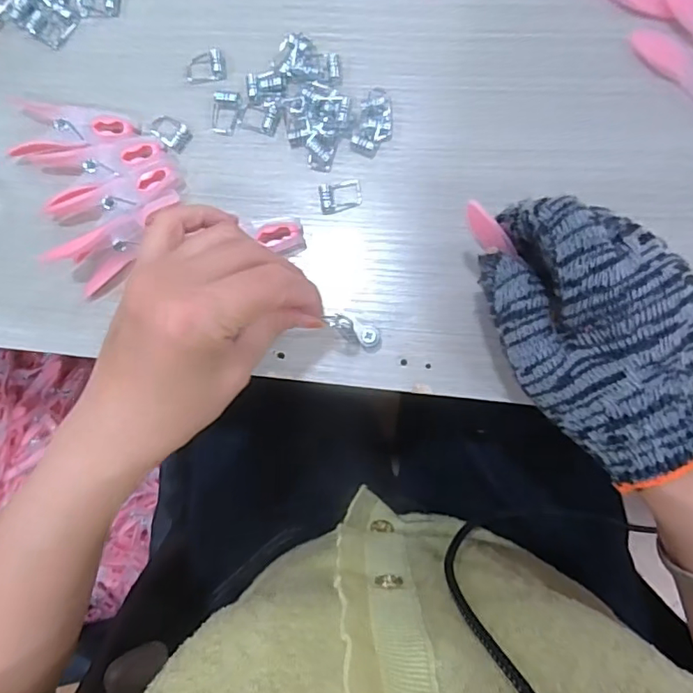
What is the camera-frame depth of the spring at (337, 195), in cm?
29.9
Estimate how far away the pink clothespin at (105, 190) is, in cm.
31.1
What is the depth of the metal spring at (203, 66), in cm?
31.0
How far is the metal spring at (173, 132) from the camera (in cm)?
31.2
